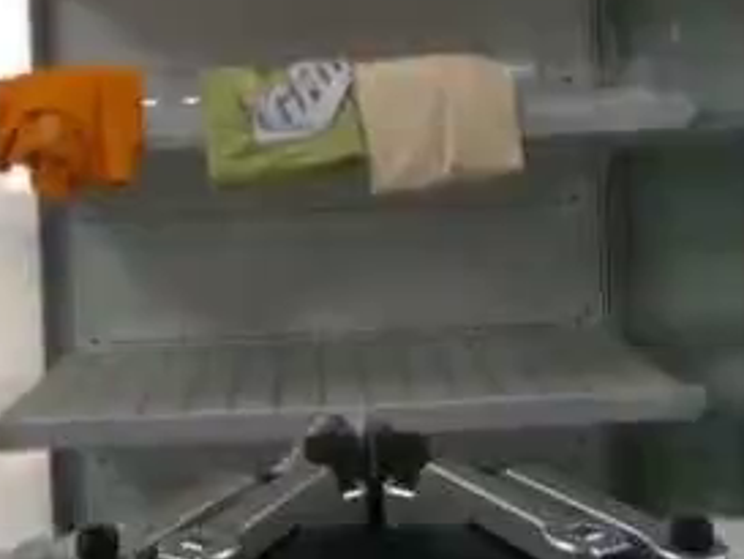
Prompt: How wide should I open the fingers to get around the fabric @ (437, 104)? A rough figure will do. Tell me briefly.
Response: 7 inches

